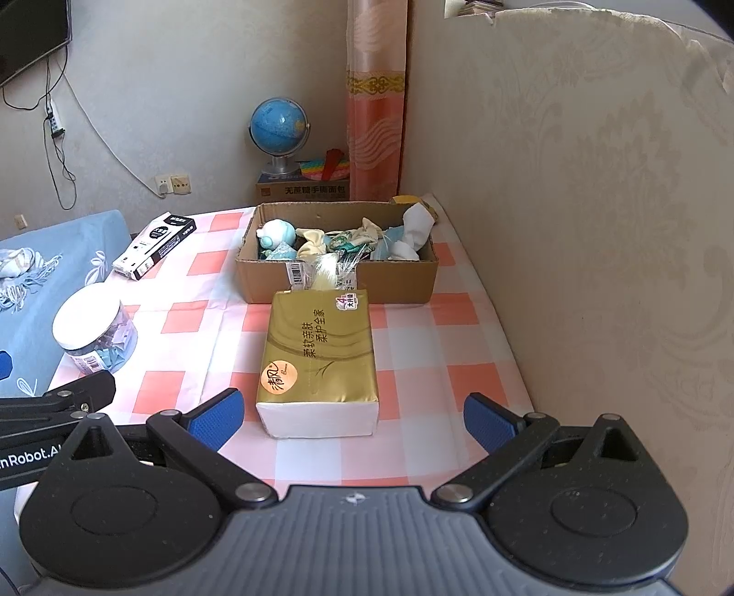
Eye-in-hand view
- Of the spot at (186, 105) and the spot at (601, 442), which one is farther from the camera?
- the spot at (186, 105)
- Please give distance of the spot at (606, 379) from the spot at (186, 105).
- ~1.493 m
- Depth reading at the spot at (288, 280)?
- ~0.378 m
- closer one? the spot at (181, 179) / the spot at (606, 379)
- the spot at (606, 379)
